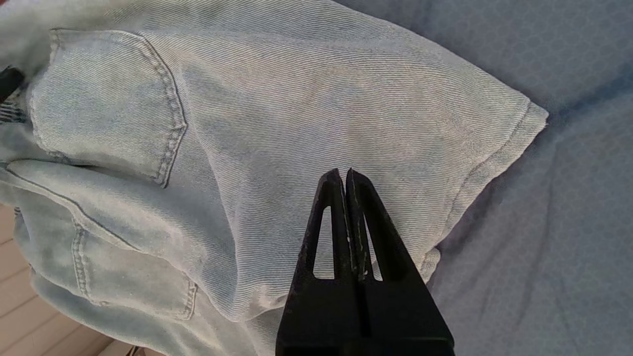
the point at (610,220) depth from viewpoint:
8.3 in
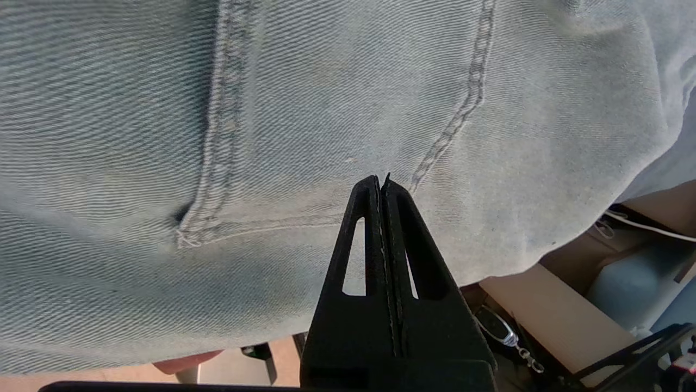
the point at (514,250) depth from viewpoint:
10.1 in
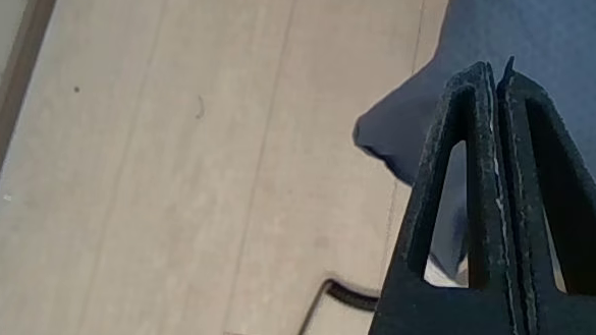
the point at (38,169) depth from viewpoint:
47.7 in
